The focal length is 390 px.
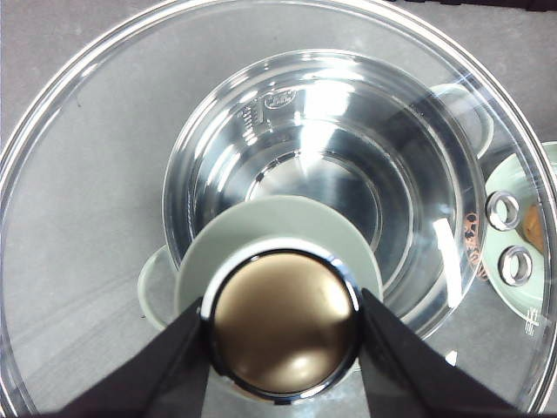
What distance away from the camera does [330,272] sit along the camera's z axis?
0.11m

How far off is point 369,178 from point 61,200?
32.8cm

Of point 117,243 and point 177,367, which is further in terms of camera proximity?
point 117,243

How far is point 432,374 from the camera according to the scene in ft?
0.26

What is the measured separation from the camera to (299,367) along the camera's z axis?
0.345 ft

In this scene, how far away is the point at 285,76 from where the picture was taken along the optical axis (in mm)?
334

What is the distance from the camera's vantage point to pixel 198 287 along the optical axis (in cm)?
12.2

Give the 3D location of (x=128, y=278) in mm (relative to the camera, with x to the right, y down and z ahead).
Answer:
(-170, 74, 419)

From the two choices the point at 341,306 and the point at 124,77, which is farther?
the point at 124,77

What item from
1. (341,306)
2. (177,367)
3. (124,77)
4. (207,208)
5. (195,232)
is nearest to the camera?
(177,367)

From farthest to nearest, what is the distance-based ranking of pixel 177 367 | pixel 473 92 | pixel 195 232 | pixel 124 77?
pixel 124 77
pixel 195 232
pixel 473 92
pixel 177 367

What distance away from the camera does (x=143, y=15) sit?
0.483 ft

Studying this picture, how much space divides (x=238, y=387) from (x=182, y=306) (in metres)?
0.03

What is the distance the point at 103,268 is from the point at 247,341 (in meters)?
0.37

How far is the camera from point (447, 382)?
76 millimetres

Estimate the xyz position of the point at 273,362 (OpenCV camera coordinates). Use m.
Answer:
(-0.004, 0.041, 0.105)

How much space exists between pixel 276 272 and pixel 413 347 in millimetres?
38

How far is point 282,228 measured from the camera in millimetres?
120

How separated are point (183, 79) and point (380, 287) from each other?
1.309ft

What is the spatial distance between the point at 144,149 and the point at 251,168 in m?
0.14

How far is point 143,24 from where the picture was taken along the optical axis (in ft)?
0.49

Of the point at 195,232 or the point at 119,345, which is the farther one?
the point at 119,345

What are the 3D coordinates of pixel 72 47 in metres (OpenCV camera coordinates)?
(-0.252, -0.187, 0.462)
